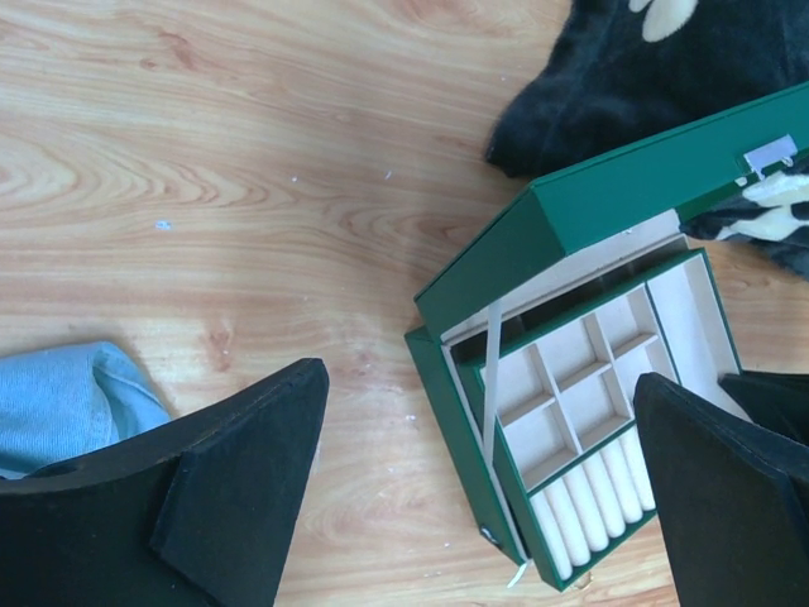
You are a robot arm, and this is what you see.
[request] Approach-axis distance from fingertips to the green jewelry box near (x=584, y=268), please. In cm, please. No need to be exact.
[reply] Something like 19 cm.
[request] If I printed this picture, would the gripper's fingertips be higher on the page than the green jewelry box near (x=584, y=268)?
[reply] No.
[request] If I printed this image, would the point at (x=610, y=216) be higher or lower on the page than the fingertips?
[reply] In the image, the point at (x=610, y=216) appears higher than the fingertips.
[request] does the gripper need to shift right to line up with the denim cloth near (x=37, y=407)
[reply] No.
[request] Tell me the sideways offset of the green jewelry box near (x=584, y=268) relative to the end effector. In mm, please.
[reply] I'd say 71 mm right.
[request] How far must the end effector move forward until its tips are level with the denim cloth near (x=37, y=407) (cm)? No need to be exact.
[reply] That'd be 5 cm.
